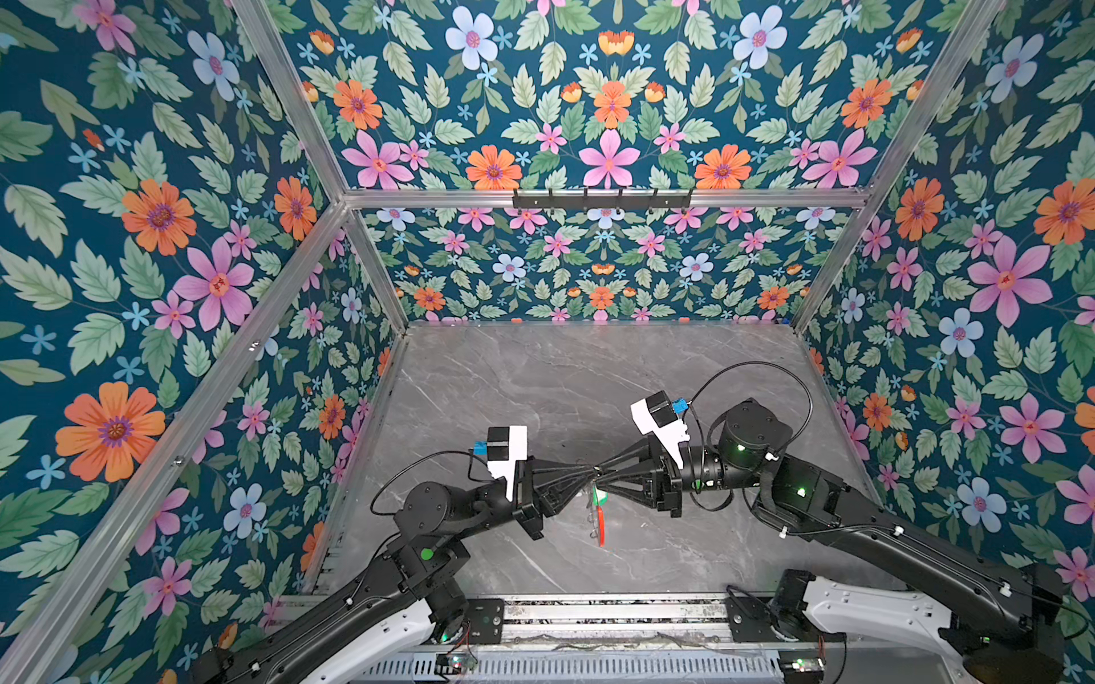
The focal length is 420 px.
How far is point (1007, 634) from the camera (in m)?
0.409
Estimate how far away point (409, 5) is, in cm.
69.1
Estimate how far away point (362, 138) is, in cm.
85.8
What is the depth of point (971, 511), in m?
0.740
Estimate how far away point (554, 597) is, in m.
0.782
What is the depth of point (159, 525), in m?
0.566
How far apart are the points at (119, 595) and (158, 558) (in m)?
0.056
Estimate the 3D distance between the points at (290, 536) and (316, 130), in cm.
80.7
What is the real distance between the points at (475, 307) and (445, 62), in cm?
60.5
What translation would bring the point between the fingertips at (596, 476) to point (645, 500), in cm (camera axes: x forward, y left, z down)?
-1.9, -6.1, 2.5
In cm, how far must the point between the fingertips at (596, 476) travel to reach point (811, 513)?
24.9
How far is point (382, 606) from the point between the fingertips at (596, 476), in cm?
29.1
